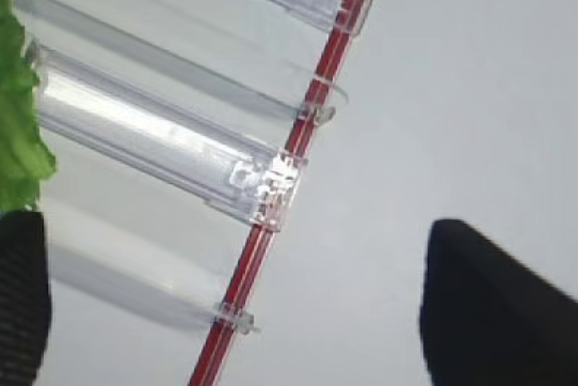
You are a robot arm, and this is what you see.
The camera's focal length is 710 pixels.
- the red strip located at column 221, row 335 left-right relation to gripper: left
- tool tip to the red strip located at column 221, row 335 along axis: 15.9 cm
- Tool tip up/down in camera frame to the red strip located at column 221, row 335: down
